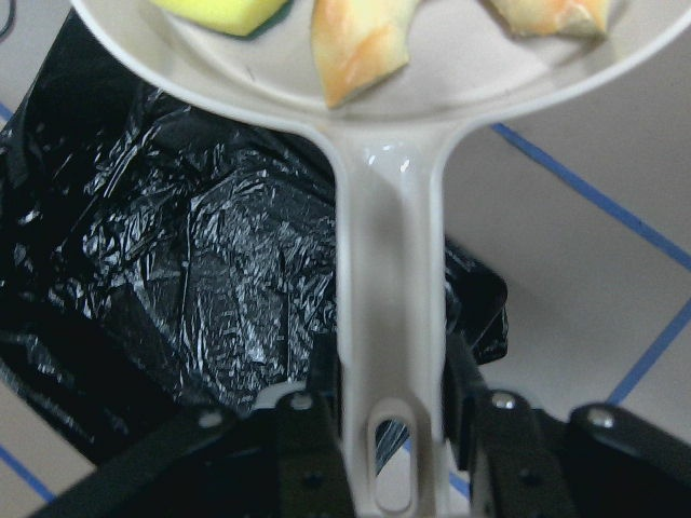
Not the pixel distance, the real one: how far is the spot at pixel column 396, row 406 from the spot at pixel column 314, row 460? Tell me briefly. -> They're about 5.6 cm apart.
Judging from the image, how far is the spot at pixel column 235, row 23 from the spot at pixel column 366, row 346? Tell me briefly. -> It's about 12.2 cm.
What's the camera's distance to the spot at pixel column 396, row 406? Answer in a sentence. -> The spot at pixel column 396, row 406 sits about 14.1 cm away.
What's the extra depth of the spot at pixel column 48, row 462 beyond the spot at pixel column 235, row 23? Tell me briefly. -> I'd say 23.4 cm.
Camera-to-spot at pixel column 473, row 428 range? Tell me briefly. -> Close to 10.9 cm.
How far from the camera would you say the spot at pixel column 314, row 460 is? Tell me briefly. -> It's about 8.8 cm away.
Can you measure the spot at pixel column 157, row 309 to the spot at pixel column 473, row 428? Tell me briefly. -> It's about 31.4 cm.
